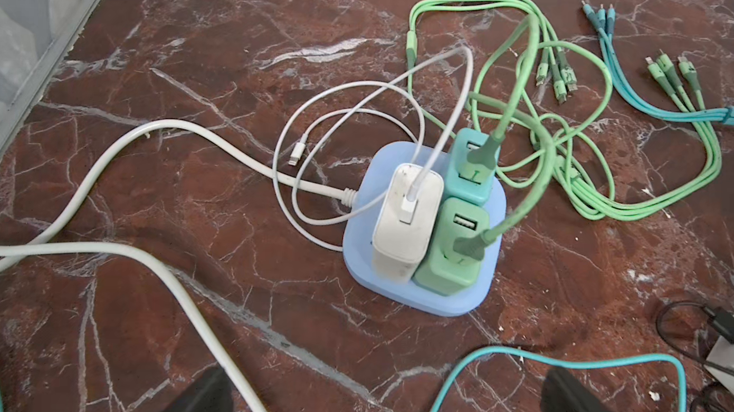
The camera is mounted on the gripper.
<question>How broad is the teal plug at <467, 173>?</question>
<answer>2.4 centimetres.</answer>
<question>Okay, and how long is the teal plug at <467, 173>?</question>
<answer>3.9 centimetres.</answer>
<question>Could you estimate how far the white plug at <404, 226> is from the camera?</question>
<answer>16.8 centimetres.</answer>
